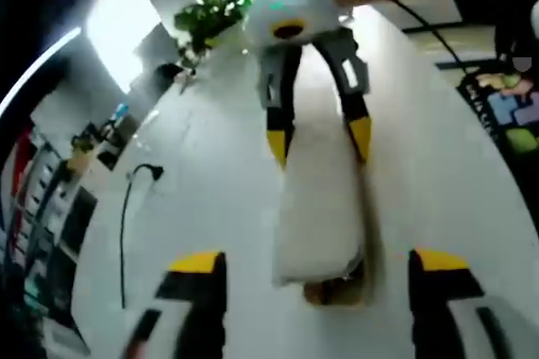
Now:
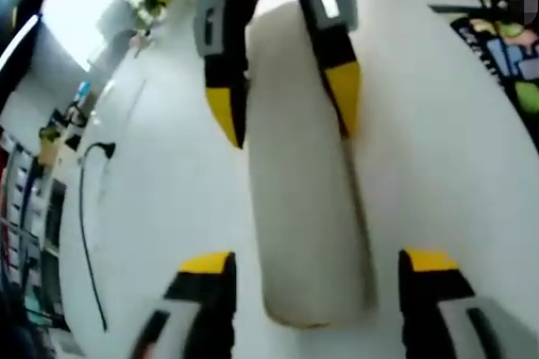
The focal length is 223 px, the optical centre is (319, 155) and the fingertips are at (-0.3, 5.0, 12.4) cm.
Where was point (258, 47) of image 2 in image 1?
[300, 100]
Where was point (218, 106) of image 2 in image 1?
[276, 145]
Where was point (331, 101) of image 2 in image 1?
[352, 142]
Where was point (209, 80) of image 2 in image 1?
[269, 124]
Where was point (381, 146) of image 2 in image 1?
[389, 173]
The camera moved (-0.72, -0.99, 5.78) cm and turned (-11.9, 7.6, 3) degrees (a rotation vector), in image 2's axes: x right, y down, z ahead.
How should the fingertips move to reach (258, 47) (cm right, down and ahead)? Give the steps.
In image 1: (300, 100)
Lens distortion: too large to triangulate
Depth by eye ≈ 15.4 cm
Right of the camera ≈ -4.7 cm
Down from the camera ≈ -8.4 cm
Offset = (right, down, depth) - fingertips = (-4.7, -8.4, 15.4) - (-0.3, 5.0, 12.4) = (-4.4, -13.4, 3.0) cm
Between the fingers? no
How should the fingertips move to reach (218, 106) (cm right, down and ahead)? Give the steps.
In image 1: (276, 145)
Lens distortion: too large to triangulate
Depth by eye ≈ 13.7 cm
Right of the camera ≈ -6.8 cm
Down from the camera ≈ -3.3 cm
Offset = (right, down, depth) - fingertips = (-6.8, -3.3, 13.7) - (-0.3, 5.0, 12.4) = (-6.5, -8.3, 1.3) cm
Between the fingers? no
